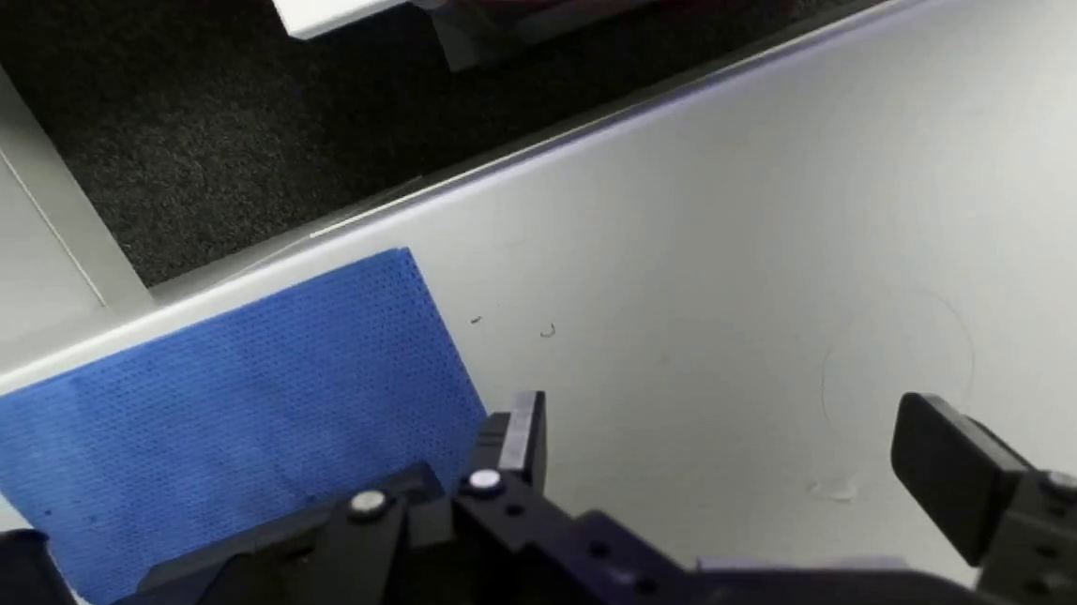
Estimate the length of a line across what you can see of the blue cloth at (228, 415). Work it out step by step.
Real size ≈ 11.3 cm
Edge pixels: (194, 325), (268, 520)
Apparent size = sqrt((268 - 194)^2 + (520 - 325)^2) = 209 px
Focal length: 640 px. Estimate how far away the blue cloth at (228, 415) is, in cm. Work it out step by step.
Distance from the camera = focal length * real size / apparent size = 640 * 11.3 / 209 = 34.6 cm
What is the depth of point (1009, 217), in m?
0.308
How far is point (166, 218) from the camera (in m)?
1.220
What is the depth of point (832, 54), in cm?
28.5
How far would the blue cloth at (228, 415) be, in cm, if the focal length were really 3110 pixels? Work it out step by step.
Distance from the camera = focal length * real size / apparent size = 3110 * 11.3 / 209 = 168.1 cm
